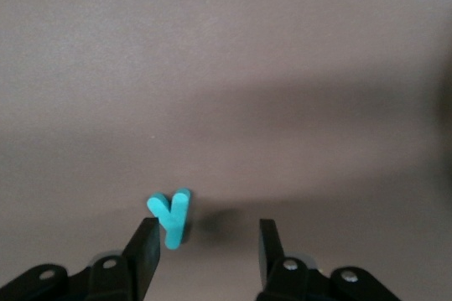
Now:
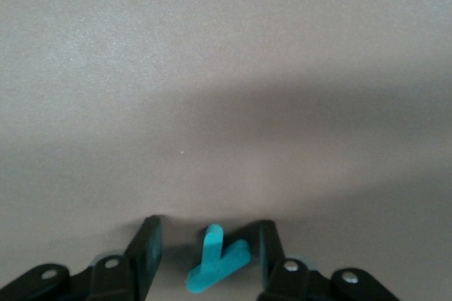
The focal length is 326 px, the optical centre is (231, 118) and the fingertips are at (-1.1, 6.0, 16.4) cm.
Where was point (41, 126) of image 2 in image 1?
[39, 113]
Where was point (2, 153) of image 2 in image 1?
[7, 134]
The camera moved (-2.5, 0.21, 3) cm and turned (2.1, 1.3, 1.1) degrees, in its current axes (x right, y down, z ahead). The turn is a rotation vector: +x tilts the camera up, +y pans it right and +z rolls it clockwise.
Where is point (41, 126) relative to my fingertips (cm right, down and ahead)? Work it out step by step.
In image 1: (39, 113)
Lens distortion: small, but the point shifts too little to triangulate reliably
Depth by eye ≈ 15.3 cm
Right of the camera = (x − centre x) × depth / focal length = (41 − 231) × 15.3 / 326 = -8.9 cm
Down from the camera = (y − centre y) × depth / focal length = (126 − 118) × 15.3 / 326 = 0.4 cm
From the fingertips = (right, down, depth) − fingertips = (-8.9, 0.4, 15.3) − (-1.1, 6.0, 16.4) = (-7.8, -5.6, -1.1) cm
Is that point where the fingertips would close? no
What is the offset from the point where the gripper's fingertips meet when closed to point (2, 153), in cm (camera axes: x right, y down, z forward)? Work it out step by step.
In image 1: (7, 134)
Lens distortion: small
With the camera's turn undone = (7, 134) rotated by (-2.1, -1.3, -1.1) degrees = (-4, 151)
Shift in x = -4 − 2 = -6 px, too small to triangulate
Depth by eye ≈ 15.6 cm
Right of the camera ≈ -11.2 cm
Down from the camera ≈ 1.7 cm
From the fingertips = (right, down, depth) − fingertips = (-11.2, 1.7, 15.6) − (-1.1, 6.0, 16.4) = (-10.1, -4.3, -0.8) cm
Is that point where the fingertips would close? no
